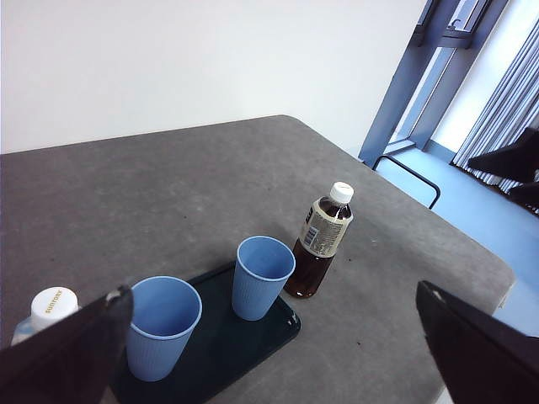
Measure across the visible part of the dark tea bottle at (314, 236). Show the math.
True size ≈ 6.2 cm
Edge pixels: (300, 230), (337, 248)
Size in pixels = √((337 - 300)² + (248 - 230)²) = 41 px
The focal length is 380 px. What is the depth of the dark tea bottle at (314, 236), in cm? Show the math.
Depth = focal length × true size / size in pixels = 380 × 6.2 / 41 = 57.5 cm
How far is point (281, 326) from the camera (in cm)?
58.0
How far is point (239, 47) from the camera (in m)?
0.964
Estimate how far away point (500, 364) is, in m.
0.081
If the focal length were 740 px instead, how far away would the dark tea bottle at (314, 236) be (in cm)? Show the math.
Depth = focal length × true size / size in pixels = 740 × 6.2 / 41 = 111.9 cm
